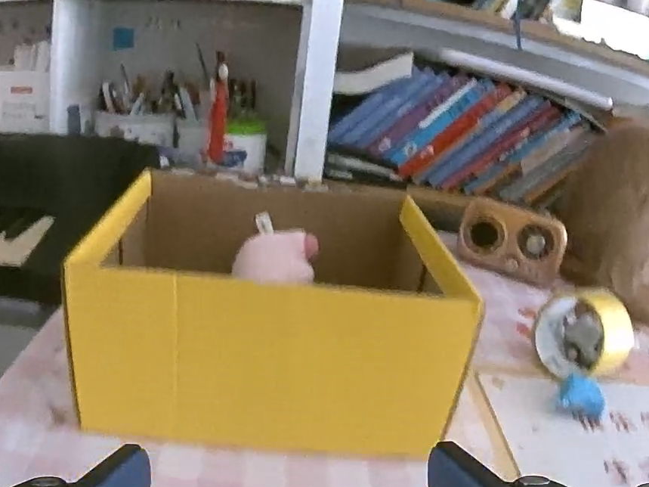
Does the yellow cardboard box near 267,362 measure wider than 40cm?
no
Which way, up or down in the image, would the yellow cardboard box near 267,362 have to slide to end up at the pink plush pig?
up
